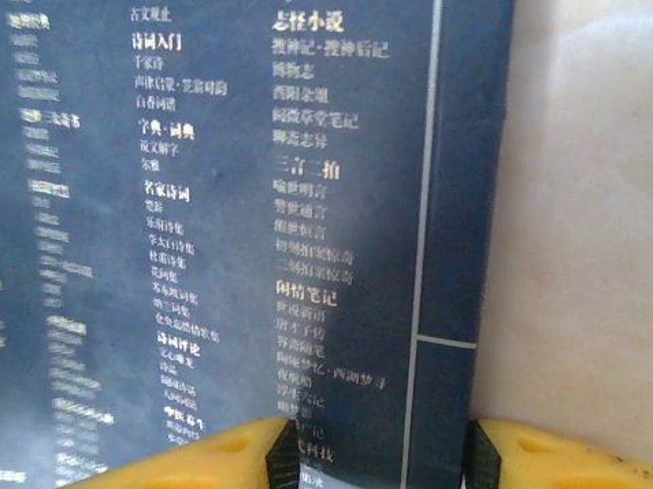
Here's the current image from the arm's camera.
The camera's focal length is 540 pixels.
Getting the TCP in line with the dark blue book at (225,114) takes 2.5 cm left and 5.3 cm up.
Counting only the direction the gripper points, the dark blue book at (225,114) is ahead of the jaw tips by 1.7 cm.
